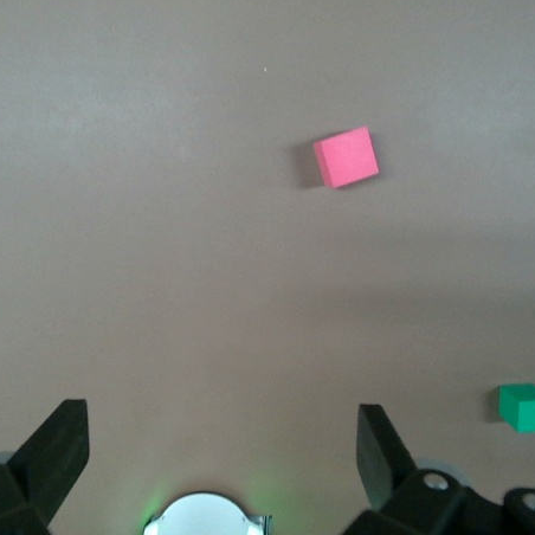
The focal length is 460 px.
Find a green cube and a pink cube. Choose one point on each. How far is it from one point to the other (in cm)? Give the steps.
Green cube: at (524, 407), depth ≈ 64.8 cm
Pink cube: at (346, 156), depth ≈ 56.4 cm
Gap in the image plane ≈ 43.5 cm
Depth gap = 64.8 - 56.4 = 8.4 cm
Straight-line distance = √(gap in the image plane² + depth gap²) = √(43.5² + 8.4²) = 44.3 cm
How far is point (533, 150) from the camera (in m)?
0.621
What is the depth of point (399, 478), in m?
0.114
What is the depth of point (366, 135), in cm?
55.9
